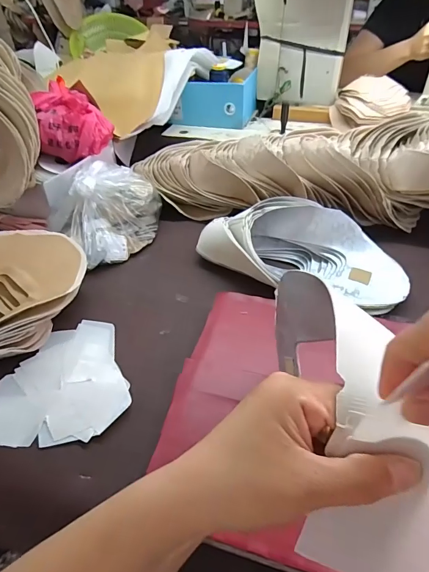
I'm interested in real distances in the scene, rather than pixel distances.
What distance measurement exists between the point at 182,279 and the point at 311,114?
0.58 metres

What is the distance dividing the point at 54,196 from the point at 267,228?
0.39 meters

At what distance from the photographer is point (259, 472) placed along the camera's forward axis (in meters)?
0.17

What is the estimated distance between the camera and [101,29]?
115.1cm

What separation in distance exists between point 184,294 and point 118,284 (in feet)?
0.35

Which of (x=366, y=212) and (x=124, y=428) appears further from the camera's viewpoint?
(x=366, y=212)

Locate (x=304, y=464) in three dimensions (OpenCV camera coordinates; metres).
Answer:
(0.040, 0.080, 0.165)

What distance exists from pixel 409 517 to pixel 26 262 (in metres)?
0.53

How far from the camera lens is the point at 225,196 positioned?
71.0 centimetres

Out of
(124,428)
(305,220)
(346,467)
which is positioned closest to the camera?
(346,467)

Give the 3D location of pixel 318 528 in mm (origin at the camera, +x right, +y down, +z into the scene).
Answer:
(50, 117, 177)

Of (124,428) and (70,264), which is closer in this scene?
(124,428)

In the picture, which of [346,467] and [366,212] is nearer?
[346,467]

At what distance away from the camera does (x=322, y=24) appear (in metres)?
0.84

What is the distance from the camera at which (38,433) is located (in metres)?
0.40

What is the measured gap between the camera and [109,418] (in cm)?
40.9

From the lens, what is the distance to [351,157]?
641 millimetres

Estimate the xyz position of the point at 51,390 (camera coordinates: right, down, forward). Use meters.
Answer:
(-0.195, 0.126, 0.441)

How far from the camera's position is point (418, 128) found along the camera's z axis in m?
0.63

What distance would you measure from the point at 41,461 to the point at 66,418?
0.05m

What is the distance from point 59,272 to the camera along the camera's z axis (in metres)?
0.54

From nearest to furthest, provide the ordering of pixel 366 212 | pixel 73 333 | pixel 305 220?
pixel 73 333 < pixel 305 220 < pixel 366 212

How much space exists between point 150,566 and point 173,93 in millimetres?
830
